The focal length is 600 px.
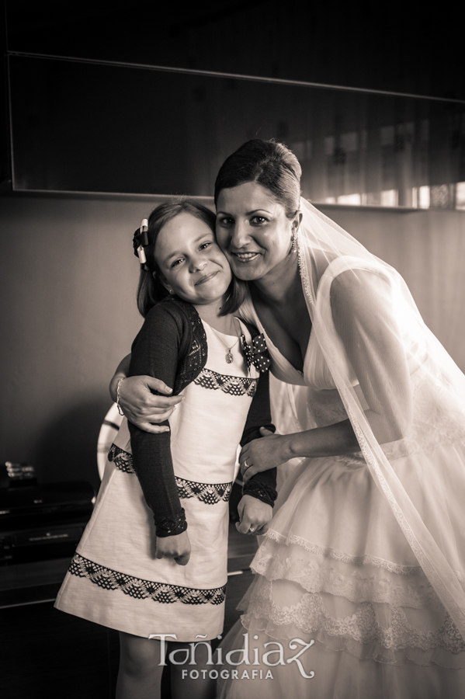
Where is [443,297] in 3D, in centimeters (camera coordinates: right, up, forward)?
(104, 26, 296)

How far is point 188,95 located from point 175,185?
0.97ft

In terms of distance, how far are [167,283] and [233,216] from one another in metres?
0.20

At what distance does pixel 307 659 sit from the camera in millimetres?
1164

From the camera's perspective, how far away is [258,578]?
50.4 inches

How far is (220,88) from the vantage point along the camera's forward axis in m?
2.00

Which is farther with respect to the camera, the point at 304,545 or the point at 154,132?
the point at 154,132

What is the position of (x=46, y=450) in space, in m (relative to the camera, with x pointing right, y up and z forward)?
(-0.75, -0.41, 2.42)

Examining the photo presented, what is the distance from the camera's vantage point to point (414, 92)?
7.75 ft

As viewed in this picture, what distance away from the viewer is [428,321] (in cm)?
295

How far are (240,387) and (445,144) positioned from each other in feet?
5.52

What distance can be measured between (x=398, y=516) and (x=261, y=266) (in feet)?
1.79

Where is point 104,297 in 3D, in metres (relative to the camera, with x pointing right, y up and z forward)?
(-0.52, 0.21, 2.42)

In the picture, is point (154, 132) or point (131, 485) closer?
point (131, 485)

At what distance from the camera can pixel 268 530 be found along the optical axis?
1.27 meters

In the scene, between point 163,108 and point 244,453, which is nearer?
point 244,453

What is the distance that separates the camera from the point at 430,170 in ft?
7.83

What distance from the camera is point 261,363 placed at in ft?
4.23

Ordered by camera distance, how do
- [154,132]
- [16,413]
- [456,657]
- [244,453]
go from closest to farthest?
[456,657], [244,453], [154,132], [16,413]

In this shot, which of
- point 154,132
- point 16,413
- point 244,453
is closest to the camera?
point 244,453

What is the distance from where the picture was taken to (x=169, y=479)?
112 centimetres

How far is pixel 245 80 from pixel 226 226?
41.8 inches

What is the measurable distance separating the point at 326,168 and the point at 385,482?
141 centimetres
